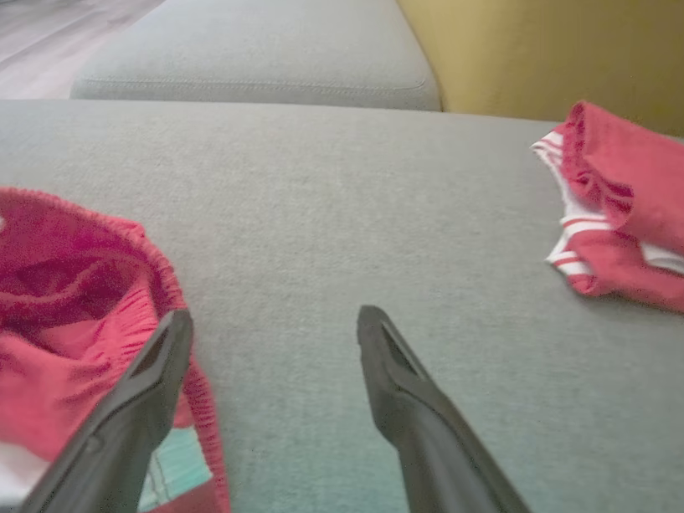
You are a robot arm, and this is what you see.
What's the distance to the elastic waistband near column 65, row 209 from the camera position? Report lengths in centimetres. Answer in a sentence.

The distance between the lens and the elastic waistband near column 65, row 209 is 14.1 cm.

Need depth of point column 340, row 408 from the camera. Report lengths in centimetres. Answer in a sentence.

Point column 340, row 408 has a depth from the camera of 16.6 cm.

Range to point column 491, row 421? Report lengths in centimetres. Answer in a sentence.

From where the picture was taken, point column 491, row 421 is about 17.2 cm away.

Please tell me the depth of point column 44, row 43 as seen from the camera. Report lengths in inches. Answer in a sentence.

The distance from the camera to point column 44, row 43 is 71.6 in.

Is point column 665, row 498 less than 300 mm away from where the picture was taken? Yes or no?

Yes.

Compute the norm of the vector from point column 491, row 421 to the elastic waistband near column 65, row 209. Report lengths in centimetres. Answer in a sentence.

The actual distance between point column 491, row 421 and the elastic waistband near column 65, row 209 is close to 18.5 cm.

